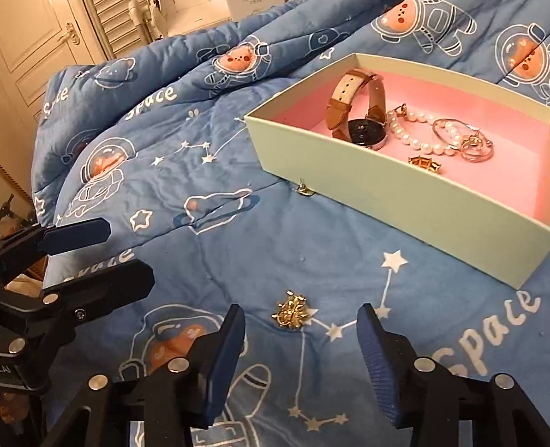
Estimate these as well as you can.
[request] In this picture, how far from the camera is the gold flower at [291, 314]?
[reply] 0.137m
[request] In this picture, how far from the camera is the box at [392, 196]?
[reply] 0.139m
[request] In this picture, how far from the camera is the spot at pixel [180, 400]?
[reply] 0.063m
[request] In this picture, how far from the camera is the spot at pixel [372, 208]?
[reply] 0.159m
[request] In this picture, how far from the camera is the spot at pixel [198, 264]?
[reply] 0.171m
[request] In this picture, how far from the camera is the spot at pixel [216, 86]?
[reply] 0.310m
